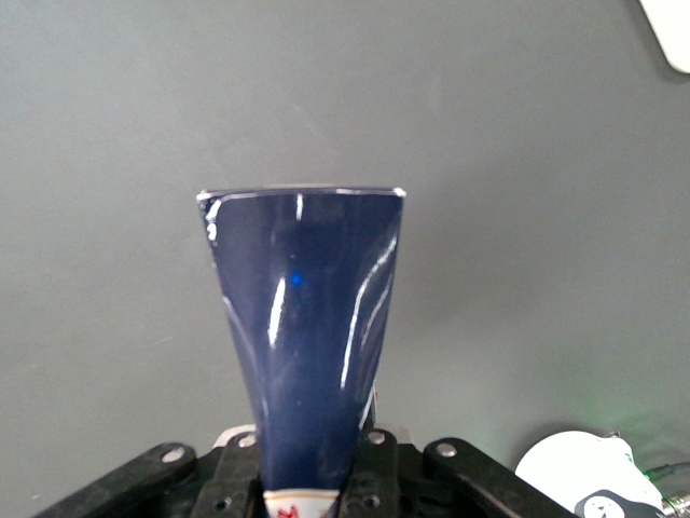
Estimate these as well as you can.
How much is the distance from the glossy navy slab located at (304,335) to the point at (390,492)? Answer in centimeters. A rough figure will do.
Roughly 4cm.
How far is the point at (639,53) to the point at (285,283)? Answer in centimeters. A rough figure will do.
Roughly 55cm.
How far off is the glossy navy slab located at (304,335) from whoever took this picture? Answer in centimeters. A rough figure will do.
Roughly 9cm.
